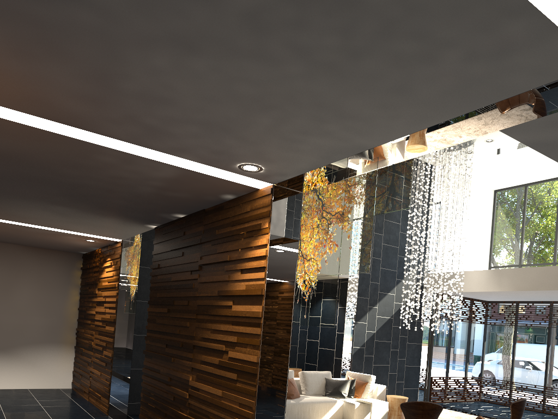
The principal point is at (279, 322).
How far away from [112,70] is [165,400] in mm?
3903

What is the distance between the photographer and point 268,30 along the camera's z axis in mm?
1879

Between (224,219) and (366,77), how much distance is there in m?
2.59

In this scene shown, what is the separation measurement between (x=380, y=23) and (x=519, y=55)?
2.00 ft

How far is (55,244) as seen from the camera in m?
8.59

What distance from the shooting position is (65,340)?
9661 mm

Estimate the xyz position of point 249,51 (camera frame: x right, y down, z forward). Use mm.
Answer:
(-126, -1174, 2034)

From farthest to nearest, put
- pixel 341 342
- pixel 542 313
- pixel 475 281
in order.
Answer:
pixel 542 313 > pixel 475 281 > pixel 341 342

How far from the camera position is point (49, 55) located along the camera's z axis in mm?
2201

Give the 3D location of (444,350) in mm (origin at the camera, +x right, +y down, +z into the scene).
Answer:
(4325, 729, 12246)

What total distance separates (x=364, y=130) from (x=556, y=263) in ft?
36.3

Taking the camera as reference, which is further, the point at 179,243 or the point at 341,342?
the point at 341,342

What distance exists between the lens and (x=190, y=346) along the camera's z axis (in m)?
5.00

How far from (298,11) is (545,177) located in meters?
12.4

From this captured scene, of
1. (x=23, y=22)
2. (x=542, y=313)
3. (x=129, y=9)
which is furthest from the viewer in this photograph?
(x=542, y=313)

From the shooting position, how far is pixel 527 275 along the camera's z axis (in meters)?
9.97

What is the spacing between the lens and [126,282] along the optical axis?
7553mm

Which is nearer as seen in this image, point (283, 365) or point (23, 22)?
point (23, 22)

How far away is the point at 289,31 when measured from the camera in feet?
6.17

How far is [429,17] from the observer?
1.73m

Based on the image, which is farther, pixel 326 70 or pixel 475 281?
pixel 475 281

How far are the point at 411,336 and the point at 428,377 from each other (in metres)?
1.23

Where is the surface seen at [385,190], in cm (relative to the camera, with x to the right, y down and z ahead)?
(103, -128, 454)
